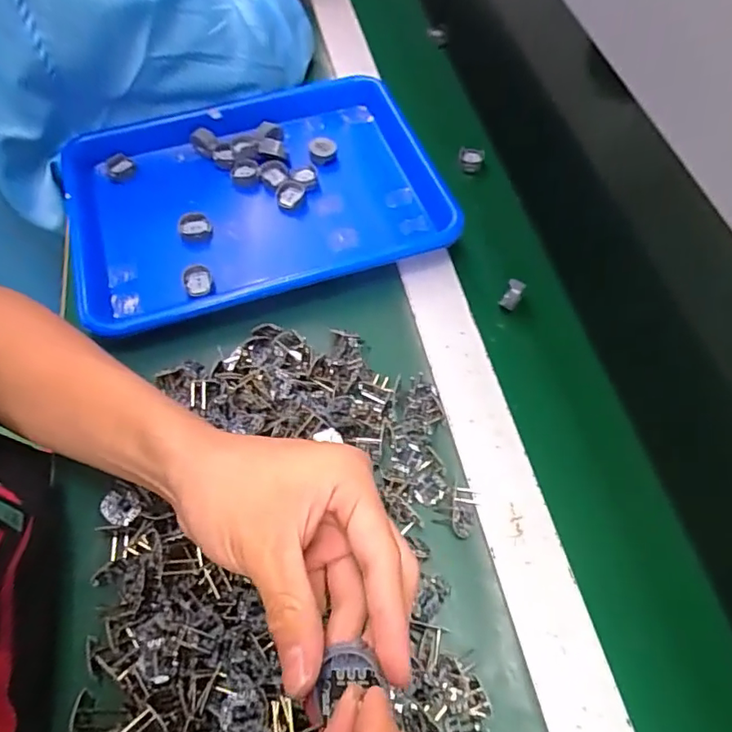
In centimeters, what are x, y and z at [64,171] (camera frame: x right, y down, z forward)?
(-29.1, -18.8, 52.4)

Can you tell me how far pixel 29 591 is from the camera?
358 millimetres

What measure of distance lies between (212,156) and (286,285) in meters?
0.183

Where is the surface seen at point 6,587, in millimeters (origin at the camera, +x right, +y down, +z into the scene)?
(-197, 121, 298)

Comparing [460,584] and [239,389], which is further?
[239,389]

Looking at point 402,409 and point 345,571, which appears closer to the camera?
point 345,571

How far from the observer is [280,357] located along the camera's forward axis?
1.363 feet

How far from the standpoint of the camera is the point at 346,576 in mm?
241

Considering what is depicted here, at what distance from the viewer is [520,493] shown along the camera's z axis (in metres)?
0.391

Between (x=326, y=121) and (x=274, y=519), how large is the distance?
0.485 metres

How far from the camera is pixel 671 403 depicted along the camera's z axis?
0.882 meters

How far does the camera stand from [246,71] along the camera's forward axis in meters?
0.532

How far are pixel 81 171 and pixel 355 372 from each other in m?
0.350

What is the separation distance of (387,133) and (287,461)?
1.414 ft

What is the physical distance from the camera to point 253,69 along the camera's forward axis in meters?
0.535

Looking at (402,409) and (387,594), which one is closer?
(387,594)

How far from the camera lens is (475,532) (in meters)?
0.376

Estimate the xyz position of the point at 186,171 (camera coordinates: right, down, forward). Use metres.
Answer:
(-0.178, -0.194, 0.541)

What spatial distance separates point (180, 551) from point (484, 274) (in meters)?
0.341

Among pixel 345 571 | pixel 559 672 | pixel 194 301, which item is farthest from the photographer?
pixel 194 301

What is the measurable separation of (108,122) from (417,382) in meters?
0.390

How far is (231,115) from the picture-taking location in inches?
21.55

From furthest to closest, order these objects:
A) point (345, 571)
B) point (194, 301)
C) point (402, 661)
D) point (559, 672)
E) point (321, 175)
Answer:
point (321, 175), point (194, 301), point (559, 672), point (345, 571), point (402, 661)
